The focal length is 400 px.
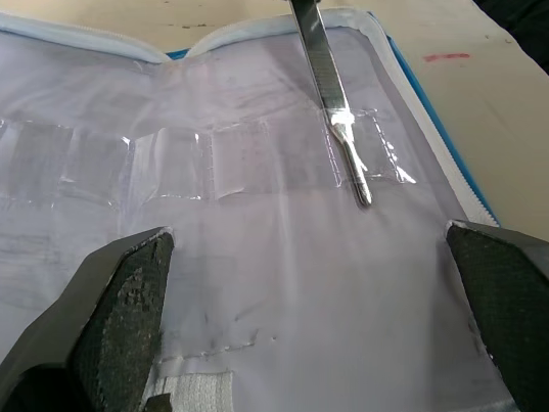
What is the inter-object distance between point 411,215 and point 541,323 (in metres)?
0.04

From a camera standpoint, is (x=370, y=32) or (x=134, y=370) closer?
(x=134, y=370)

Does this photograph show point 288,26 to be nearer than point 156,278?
No

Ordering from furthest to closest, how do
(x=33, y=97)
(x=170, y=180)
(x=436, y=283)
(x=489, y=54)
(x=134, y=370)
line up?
(x=489, y=54) > (x=33, y=97) > (x=170, y=180) > (x=436, y=283) > (x=134, y=370)

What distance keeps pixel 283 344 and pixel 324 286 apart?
16 mm

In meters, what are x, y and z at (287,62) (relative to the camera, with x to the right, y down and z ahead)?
(0.005, -0.055, 0.152)

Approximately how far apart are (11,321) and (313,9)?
13.6 centimetres

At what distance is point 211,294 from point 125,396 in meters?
0.03

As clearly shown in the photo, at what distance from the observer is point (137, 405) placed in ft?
0.24

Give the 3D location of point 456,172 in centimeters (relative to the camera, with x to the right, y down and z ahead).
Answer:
(5.1, -1.0, 11.3)

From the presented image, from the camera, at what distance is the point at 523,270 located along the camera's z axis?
0.07 m

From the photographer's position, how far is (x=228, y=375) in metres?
0.08

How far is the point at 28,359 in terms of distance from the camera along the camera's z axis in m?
0.05

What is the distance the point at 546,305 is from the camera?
65mm

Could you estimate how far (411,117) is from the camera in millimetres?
130

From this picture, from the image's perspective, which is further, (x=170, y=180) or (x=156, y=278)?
(x=170, y=180)

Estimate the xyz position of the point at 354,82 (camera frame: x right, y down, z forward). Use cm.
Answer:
(2.8, -4.4, 14.3)

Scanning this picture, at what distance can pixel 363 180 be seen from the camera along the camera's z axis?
113 millimetres

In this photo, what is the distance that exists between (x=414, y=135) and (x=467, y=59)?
0.07 m

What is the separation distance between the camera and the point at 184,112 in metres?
0.14

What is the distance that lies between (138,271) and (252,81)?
0.09m

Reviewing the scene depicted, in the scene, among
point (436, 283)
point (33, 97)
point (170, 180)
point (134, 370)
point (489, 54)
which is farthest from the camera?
point (489, 54)

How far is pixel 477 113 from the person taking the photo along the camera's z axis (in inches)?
5.61
